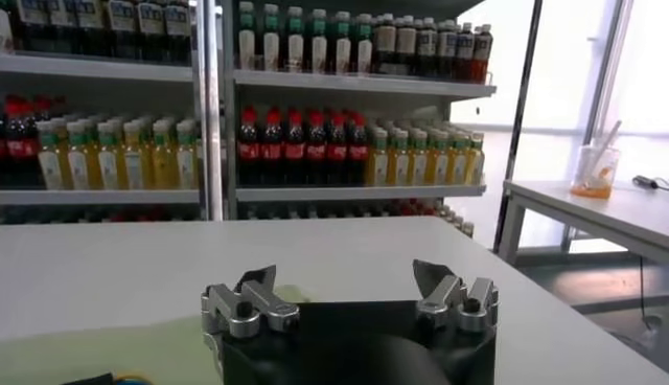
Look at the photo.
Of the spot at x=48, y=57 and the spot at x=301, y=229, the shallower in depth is the spot at x=301, y=229.
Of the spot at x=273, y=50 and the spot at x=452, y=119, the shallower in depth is the spot at x=273, y=50.
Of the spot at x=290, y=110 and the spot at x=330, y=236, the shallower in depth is the spot at x=330, y=236.
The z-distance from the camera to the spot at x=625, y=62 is 205.4 centimeters.
